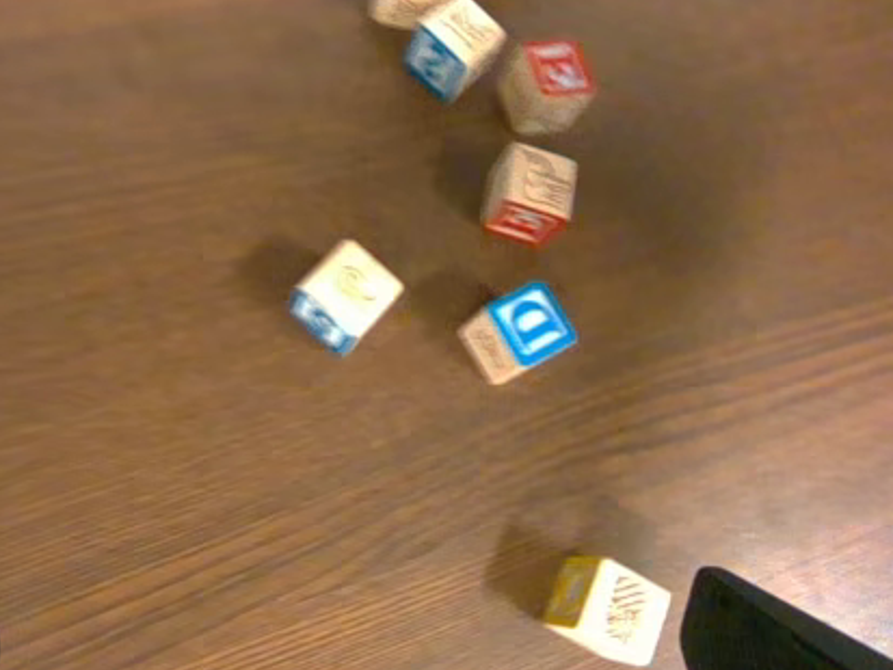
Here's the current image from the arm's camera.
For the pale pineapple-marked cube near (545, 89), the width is 43mm.
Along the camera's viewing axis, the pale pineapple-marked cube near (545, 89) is 326mm out.
